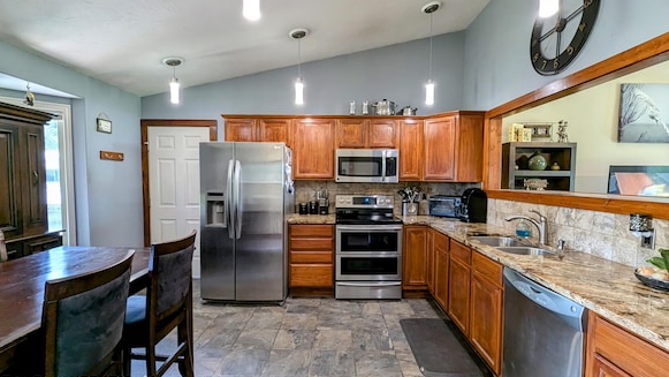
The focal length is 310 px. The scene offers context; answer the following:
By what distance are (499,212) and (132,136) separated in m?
4.59

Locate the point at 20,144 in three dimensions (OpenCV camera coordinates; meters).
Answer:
(-2.54, -0.35, 2.47)

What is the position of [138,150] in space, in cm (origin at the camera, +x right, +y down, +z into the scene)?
(-266, -51, 415)

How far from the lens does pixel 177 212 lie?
13.9 feet

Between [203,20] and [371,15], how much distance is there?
1.63 meters

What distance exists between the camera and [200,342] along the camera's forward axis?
2.59 metres

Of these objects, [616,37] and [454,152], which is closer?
[616,37]

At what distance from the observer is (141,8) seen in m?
2.31

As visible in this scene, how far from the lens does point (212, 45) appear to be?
312 cm

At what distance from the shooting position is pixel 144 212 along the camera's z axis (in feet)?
13.7

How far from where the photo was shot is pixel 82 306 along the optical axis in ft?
3.41

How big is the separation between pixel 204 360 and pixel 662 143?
3630 mm

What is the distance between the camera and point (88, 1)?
7.03 ft

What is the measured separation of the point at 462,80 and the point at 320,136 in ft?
6.76

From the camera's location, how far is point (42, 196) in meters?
2.66

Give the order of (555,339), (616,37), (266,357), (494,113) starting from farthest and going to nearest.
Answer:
(494,113) > (266,357) > (616,37) > (555,339)

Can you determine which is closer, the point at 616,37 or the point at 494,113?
the point at 616,37

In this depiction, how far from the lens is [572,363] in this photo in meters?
1.34

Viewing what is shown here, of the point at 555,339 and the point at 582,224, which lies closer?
the point at 555,339

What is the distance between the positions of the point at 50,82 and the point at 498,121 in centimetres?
450

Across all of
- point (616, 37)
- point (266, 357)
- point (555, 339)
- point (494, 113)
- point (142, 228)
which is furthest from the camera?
point (142, 228)

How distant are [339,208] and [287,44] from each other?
6.72 ft

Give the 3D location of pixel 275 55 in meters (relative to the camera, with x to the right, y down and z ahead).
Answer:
(-0.71, -1.59, 3.72)
